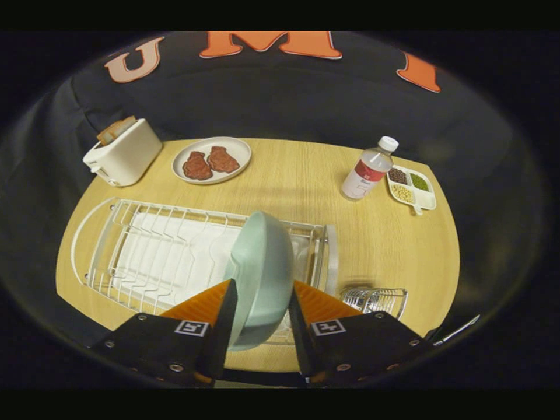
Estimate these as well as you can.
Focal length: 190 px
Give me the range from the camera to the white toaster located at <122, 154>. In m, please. Approximately 0.314 m.
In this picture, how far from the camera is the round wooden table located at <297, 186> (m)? Depth: 0.410 m.
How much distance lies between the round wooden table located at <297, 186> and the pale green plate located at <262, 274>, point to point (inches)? My estimate is 12.8 in.
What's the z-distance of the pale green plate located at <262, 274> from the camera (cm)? Estimated at 10.2 cm.
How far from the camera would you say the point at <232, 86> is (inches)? 15.7 in, roughly.
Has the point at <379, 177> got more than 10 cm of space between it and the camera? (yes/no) Yes
